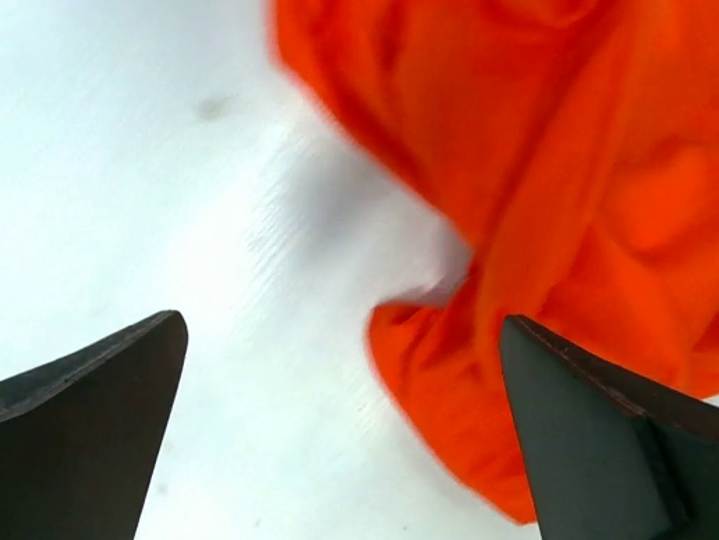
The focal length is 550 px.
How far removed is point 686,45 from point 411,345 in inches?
7.64

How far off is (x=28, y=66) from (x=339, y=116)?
6.50 inches

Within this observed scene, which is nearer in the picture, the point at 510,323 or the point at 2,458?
the point at 2,458

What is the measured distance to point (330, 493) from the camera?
33.7cm

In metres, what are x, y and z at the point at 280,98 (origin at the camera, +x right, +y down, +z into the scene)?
(-0.041, -0.089, 0.283)

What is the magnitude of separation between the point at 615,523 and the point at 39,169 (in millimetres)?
310

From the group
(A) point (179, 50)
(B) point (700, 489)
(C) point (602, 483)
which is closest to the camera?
(B) point (700, 489)

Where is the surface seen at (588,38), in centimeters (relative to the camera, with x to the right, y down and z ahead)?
(10.1, -10.1, 23.5)

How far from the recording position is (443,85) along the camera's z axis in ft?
0.780

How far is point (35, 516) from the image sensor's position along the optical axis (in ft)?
0.273

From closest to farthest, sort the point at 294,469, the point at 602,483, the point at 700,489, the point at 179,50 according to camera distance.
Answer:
1. the point at 700,489
2. the point at 602,483
3. the point at 179,50
4. the point at 294,469

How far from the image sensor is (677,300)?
250 millimetres

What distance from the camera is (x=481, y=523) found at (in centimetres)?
34.3

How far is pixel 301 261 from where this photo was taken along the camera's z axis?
303 millimetres

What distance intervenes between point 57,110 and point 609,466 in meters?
0.303

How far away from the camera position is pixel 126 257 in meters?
0.302

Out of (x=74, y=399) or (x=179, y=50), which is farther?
(x=179, y=50)

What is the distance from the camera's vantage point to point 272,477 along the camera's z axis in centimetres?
33.5

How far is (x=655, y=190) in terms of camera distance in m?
0.246

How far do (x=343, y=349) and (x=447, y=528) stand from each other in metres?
0.137

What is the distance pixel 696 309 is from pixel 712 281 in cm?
1.5

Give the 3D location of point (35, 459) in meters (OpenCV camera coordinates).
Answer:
(-0.049, 0.029, 0.083)

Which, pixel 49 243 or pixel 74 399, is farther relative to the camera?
pixel 49 243
